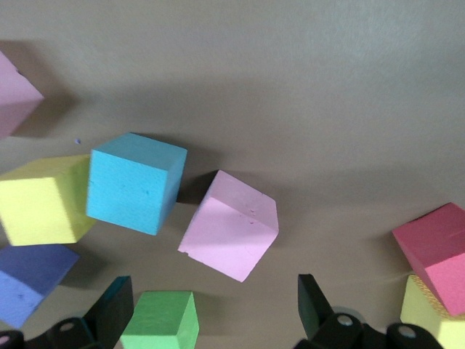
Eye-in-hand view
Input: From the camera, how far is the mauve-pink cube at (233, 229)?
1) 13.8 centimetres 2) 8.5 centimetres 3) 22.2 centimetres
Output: 3)
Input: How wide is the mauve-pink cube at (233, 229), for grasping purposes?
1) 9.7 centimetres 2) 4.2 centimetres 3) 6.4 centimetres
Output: 3)
